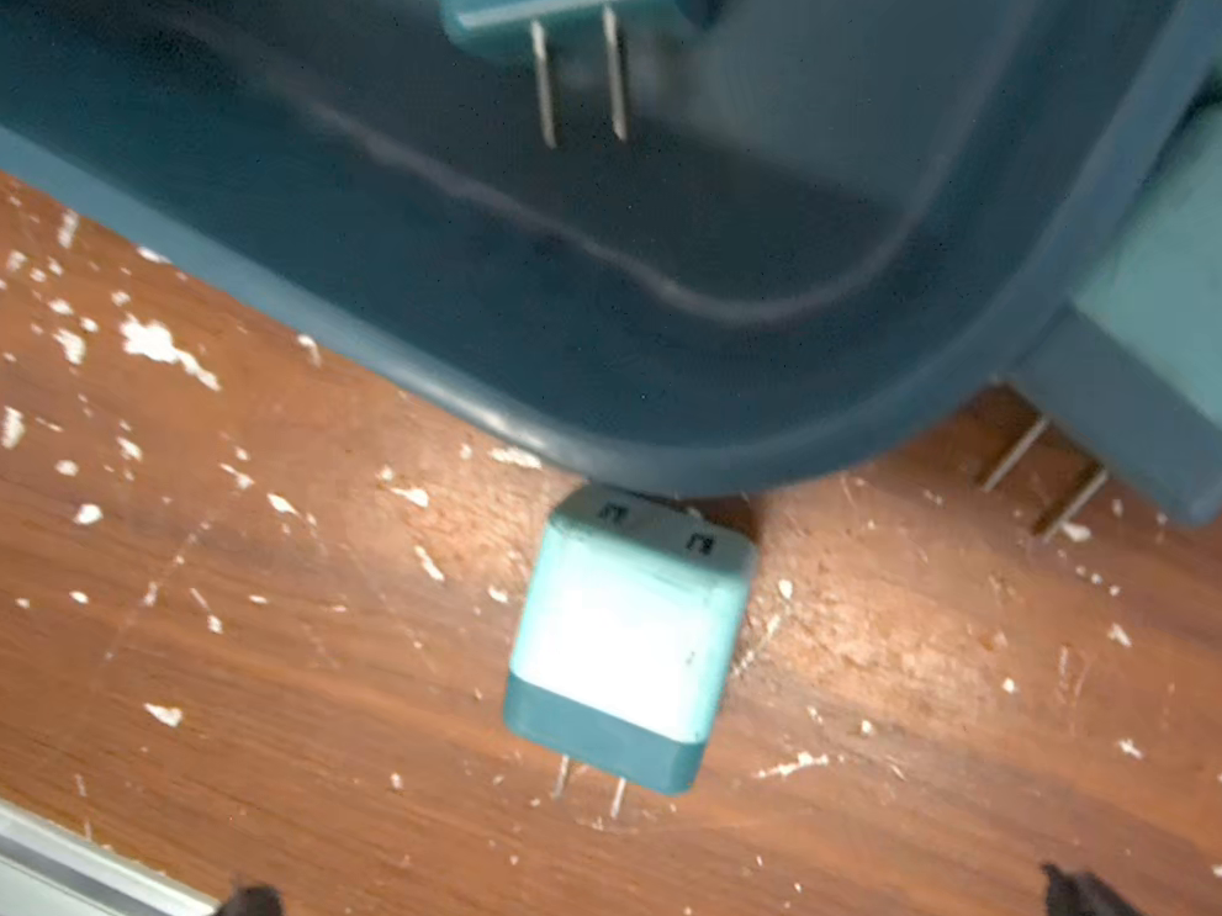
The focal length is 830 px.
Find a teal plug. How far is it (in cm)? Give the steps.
Location: (639, 591)
Endpoints: (524, 606), (729, 668)
Span in pixels = √((729 − 524)² + (668 − 606)²) = 214 px
True span ≈ 3.9 cm
Distance from the camera = focal length × true span / span in pixels = 830 × 3.9 / 214 = 15.1 cm
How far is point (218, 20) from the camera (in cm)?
16.8
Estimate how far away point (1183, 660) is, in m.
0.157
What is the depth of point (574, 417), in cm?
10.6
